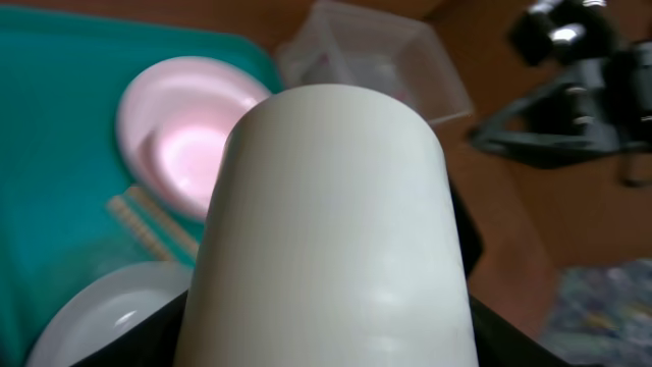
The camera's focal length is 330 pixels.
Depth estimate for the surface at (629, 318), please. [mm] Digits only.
808
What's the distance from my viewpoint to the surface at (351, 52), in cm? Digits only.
56.0
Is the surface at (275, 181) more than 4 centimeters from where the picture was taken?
yep
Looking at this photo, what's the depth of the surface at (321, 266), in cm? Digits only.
6.2
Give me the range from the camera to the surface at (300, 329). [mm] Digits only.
57
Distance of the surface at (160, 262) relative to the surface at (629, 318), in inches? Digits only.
41.9
